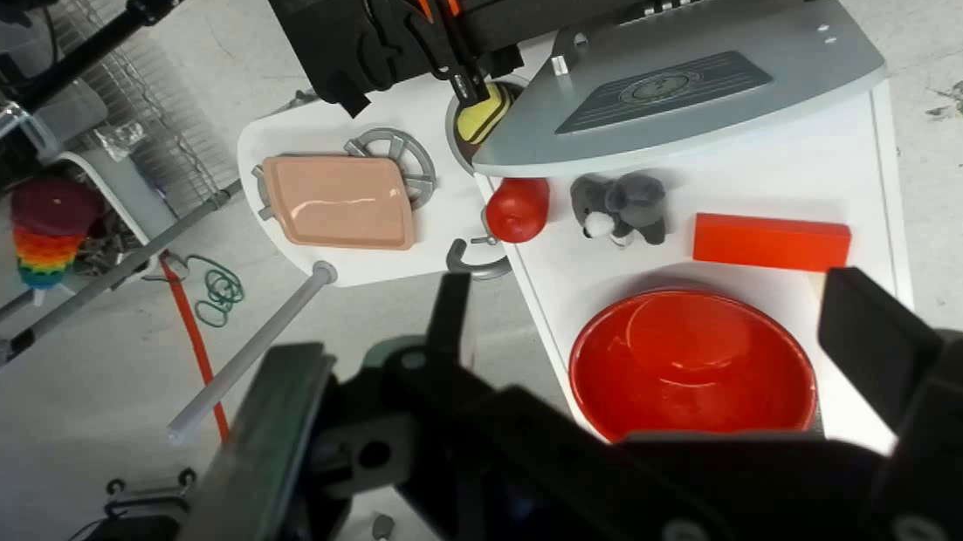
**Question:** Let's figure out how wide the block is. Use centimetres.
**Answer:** 3.1

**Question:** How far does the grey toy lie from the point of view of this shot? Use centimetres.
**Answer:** 38.6

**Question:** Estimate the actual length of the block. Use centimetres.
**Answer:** 9.2

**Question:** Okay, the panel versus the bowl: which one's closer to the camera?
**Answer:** panel

